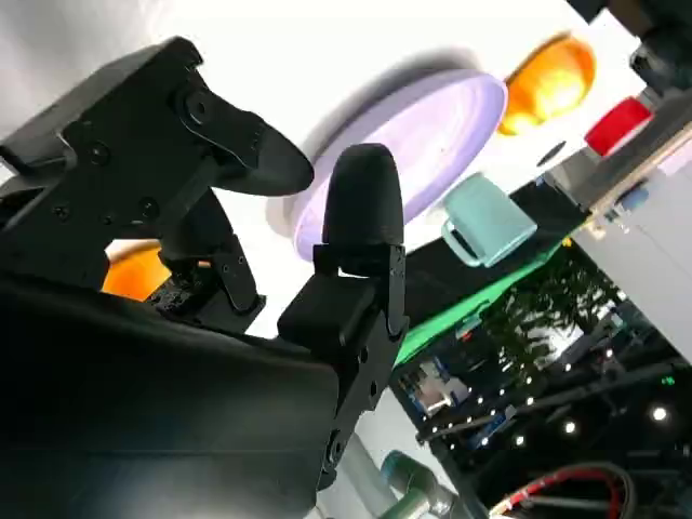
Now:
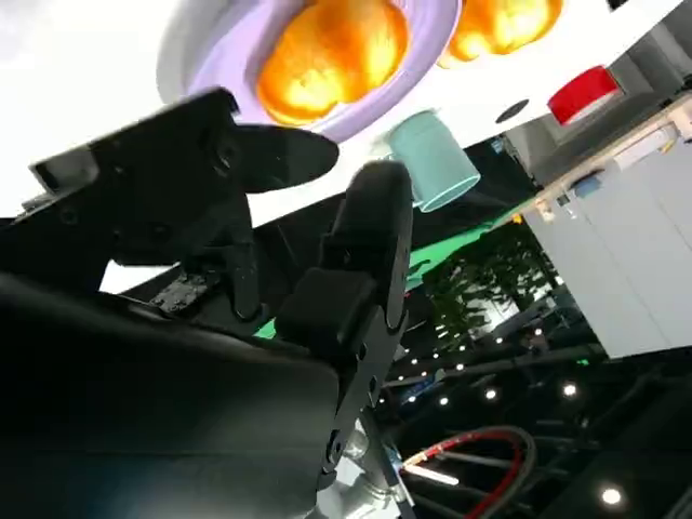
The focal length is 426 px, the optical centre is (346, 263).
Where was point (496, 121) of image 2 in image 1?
[538, 165]
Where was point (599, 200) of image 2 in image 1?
[650, 210]
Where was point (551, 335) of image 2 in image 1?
[624, 355]
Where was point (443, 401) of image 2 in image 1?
[519, 441]
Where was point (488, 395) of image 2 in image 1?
[567, 428]
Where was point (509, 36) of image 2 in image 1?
[550, 110]
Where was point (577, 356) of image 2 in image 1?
[660, 374]
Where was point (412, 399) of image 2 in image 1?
[485, 441]
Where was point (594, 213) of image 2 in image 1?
[647, 224]
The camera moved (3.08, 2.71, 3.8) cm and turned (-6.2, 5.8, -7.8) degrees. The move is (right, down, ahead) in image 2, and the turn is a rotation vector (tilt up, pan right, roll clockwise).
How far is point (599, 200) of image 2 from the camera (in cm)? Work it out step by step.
Match in image 1: (650, 210)
Lens distortion: small
With the camera's turn undone = (650, 210) rotated by (6.2, -5.8, 7.8) degrees = (600, 205)
Disparity in y = 205 - 200 = 5 px, too small to triangulate
Depth ≈ 230.3 cm
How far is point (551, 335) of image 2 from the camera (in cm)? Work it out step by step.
Match in image 1: (624, 355)
Lens distortion: small
With the camera's turn undone = (624, 355) rotated by (6.2, -5.8, 7.8) degrees = (551, 335)
Disparity in x = 551 - 551 = 0 px, too small to triangulate
Depth ≈ 390.6 cm
